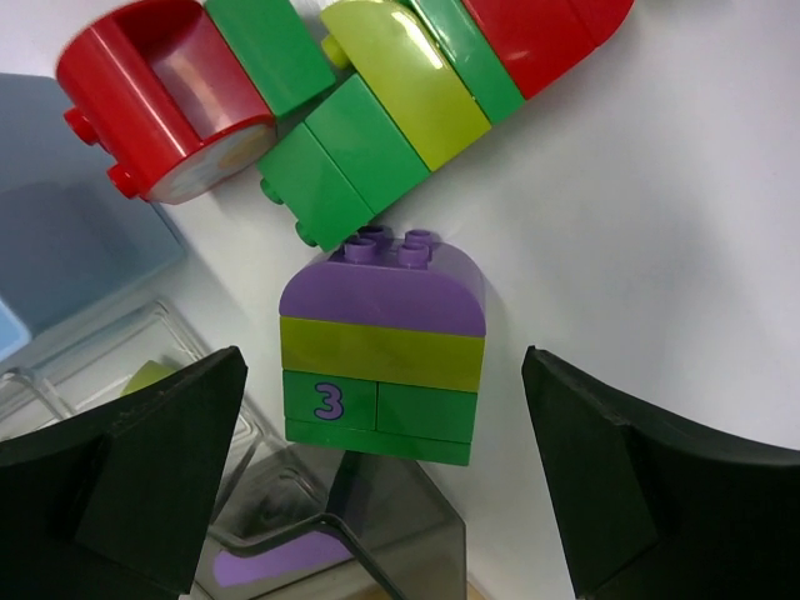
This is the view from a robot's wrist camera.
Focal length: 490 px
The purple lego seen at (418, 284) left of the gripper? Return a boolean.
false
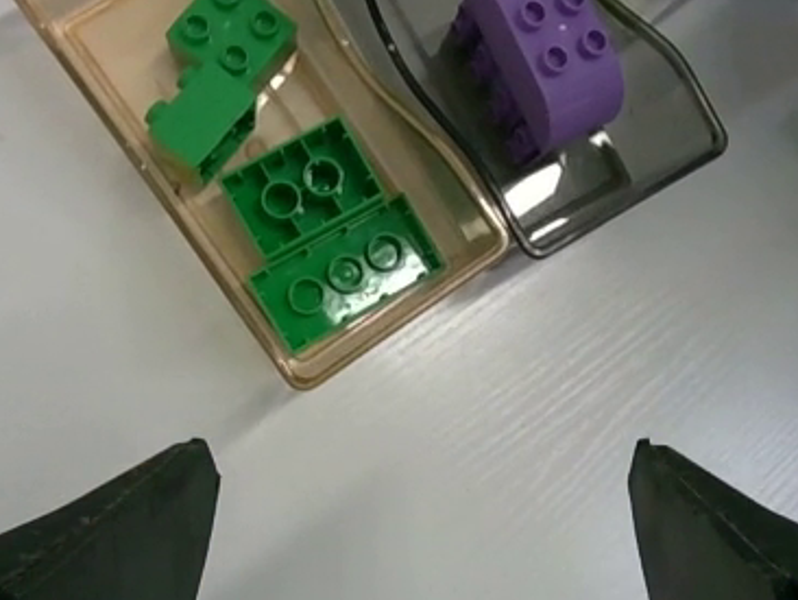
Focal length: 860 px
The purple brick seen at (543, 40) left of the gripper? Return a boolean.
false
